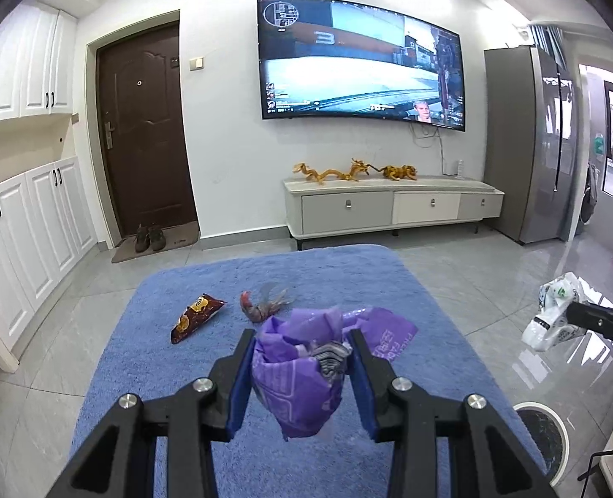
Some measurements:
**Question:** Checking: how far is the brown-and-orange snack packet located at (196, 317) from my camera right now? Give it in m. Number only.
**Answer:** 0.4

**Question:** Camera distance of the point at (220, 121)? Give it in m. Number only.
**Answer:** 1.4

**Question:** Let me check the distance from the point at (220, 121) to the blue rug located at (222, 291). Give it in m. Number only.
**Answer:** 1.3

**Question:** Give me the range from the camera to the blue rug located at (222, 291). Give it in m. Number only.
**Answer:** 0.5

